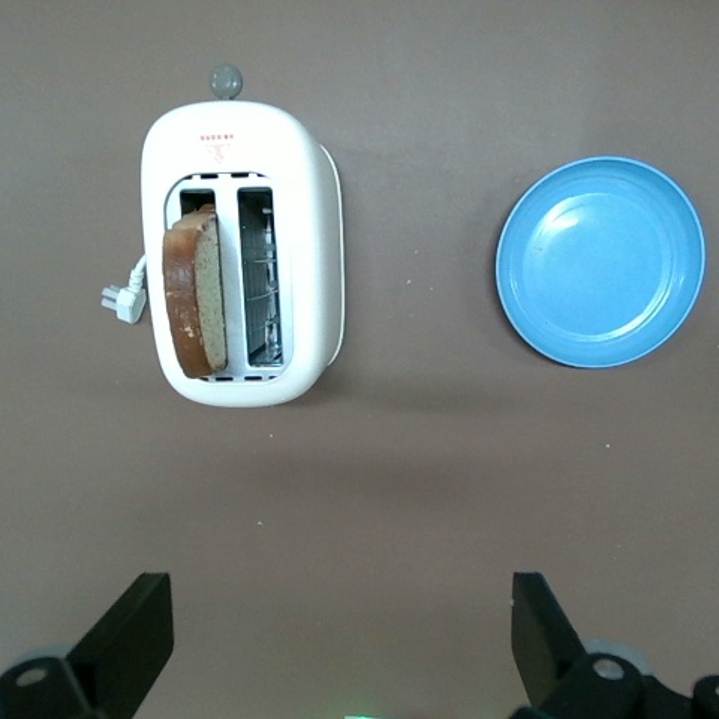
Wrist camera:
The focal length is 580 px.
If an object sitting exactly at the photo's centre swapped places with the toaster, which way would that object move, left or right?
left
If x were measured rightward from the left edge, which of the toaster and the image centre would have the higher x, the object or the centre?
the centre
